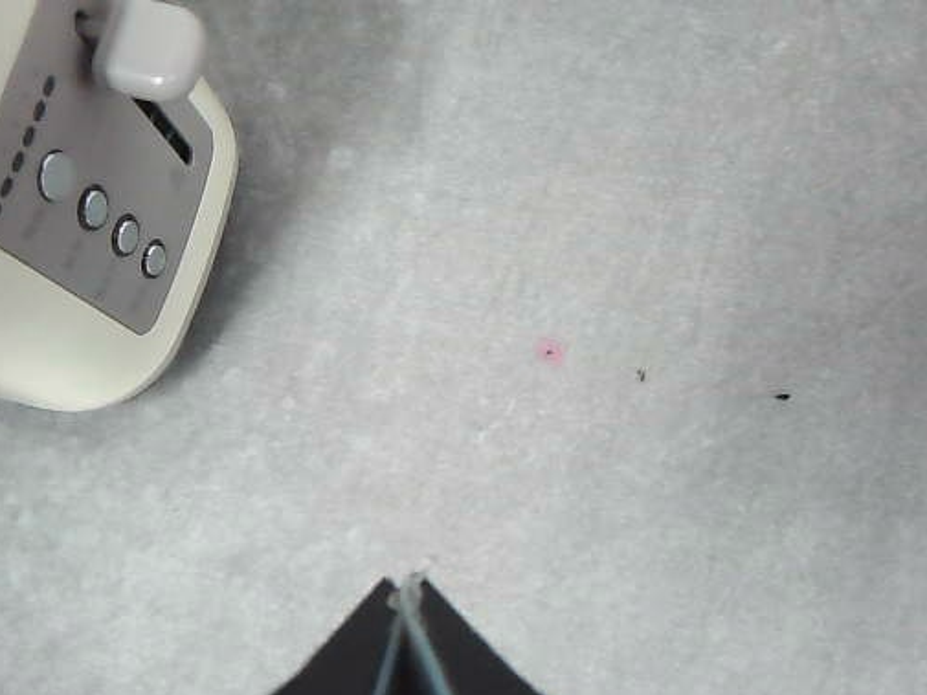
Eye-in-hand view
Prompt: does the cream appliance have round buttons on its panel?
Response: Yes, round silver ones.

Prompt: Is the toaster at (17,237) sitting left or right of the fingertips?
Response: Left.

Prompt: How much approach distance remains between the fingertips and the toaster at (17,237)?
Response: Around 11.8 centimeters.

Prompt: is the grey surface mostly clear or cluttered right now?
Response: The surface is mostly clear.

Prompt: In the gripper's frame, where vertically is the toaster at (17,237) compared with the gripper's line of pointing?
Response: Up 4.1 centimeters.

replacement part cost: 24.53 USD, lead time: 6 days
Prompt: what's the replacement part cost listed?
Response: The replacement part costs 24.53 USD.

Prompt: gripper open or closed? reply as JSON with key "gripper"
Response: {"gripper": "closed"}

